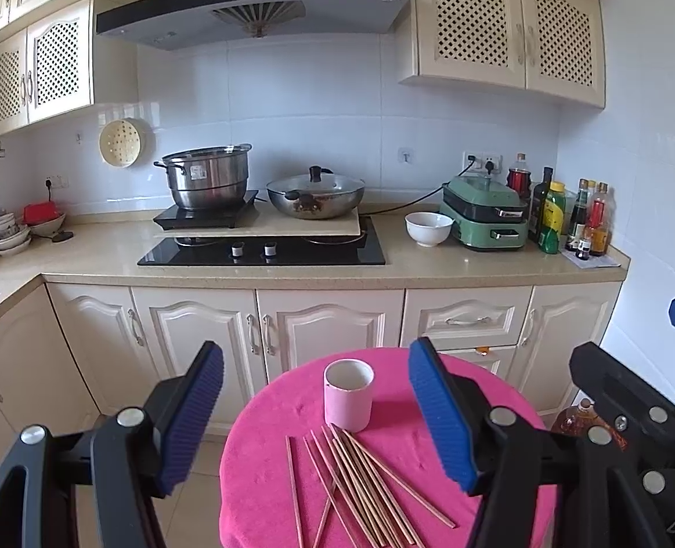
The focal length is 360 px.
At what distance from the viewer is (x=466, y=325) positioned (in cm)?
100.9

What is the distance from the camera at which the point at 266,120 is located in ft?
4.217

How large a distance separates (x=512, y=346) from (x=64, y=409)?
163.9 centimetres

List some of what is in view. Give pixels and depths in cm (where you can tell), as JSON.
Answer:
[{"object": "round worktop", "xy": [499, 409]}, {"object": "pink cup", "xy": [349, 395], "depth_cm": 53.3}]

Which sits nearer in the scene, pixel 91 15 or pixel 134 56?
pixel 91 15

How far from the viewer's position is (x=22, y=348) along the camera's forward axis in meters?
0.818

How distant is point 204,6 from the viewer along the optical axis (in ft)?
2.257

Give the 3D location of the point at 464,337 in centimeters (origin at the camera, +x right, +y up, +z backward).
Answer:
(38.5, -19.4, -102.9)

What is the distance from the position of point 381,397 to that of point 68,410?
4.038 feet

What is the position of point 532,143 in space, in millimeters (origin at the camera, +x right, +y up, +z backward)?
(856, 549, -1309)

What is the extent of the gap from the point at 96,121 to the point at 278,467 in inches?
62.55

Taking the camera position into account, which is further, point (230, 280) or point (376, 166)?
point (376, 166)

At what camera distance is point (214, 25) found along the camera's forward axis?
93.3cm

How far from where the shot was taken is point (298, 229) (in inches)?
40.97

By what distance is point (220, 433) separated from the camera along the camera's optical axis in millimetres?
1255

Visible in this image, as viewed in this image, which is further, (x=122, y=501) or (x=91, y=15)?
(x=91, y=15)

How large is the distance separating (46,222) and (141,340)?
2.790ft

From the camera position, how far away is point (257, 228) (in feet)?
3.475
